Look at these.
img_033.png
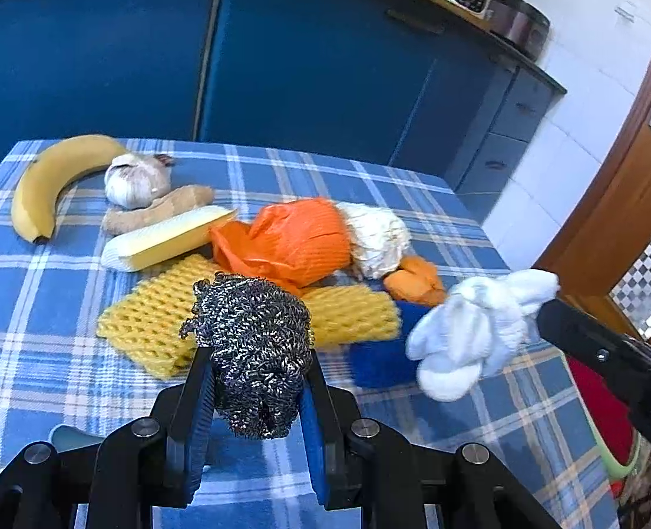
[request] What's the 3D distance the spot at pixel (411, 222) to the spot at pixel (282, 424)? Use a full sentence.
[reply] The distance separating the spot at pixel (411, 222) and the spot at pixel (282, 424) is roughly 12.0 in.
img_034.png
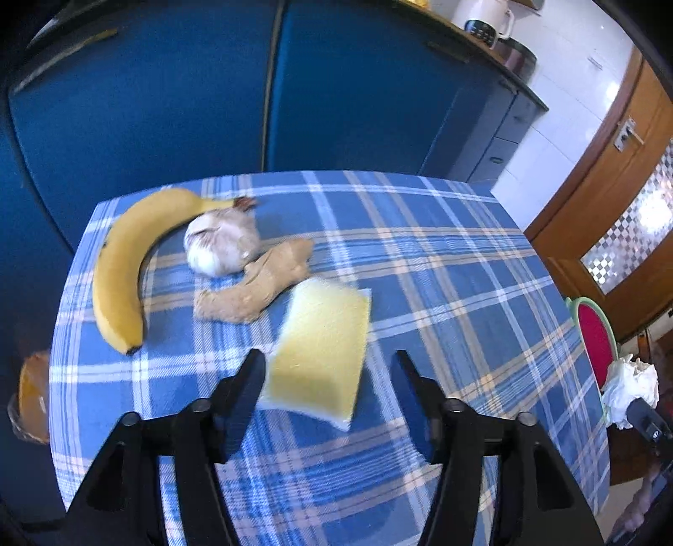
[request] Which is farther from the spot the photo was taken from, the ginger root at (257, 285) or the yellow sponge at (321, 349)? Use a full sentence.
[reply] Comparing the yellow sponge at (321, 349) and the ginger root at (257, 285), the more distant object is the ginger root.
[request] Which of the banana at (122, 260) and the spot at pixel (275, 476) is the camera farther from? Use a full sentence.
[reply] Ranking the banana at (122, 260) and the spot at pixel (275, 476) by depth, the farther comes out as the banana at (122, 260).
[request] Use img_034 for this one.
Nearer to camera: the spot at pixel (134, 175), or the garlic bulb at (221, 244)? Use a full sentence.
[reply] Looking at the spot at pixel (134, 175) and the garlic bulb at (221, 244), what sits nearer the lens is the garlic bulb at (221, 244).
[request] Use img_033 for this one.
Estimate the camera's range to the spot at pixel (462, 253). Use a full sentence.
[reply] The spot at pixel (462, 253) appears at a camera distance of 14.6 in.
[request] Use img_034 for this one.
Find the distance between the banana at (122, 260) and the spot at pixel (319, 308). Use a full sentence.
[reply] Measured in 3D, the distance from the banana at (122, 260) to the spot at pixel (319, 308) is 5.6 in.
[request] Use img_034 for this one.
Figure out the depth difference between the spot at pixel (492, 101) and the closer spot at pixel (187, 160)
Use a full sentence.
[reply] The difference in camera distance, the spot at pixel (492, 101) minus the spot at pixel (187, 160), is 8.5 in.
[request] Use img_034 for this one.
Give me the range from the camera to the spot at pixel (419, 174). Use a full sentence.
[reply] The estimated depth of the spot at pixel (419, 174) from the camera is 26.9 in.
